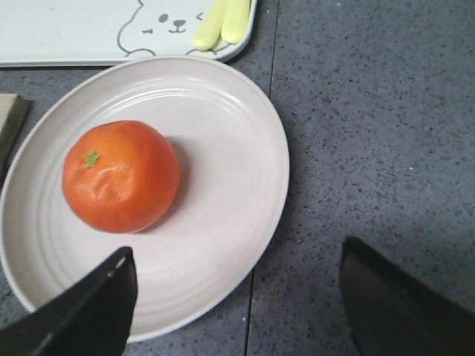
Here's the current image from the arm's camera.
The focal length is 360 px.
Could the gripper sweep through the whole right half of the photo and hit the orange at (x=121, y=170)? no
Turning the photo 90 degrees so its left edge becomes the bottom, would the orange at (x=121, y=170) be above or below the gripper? below
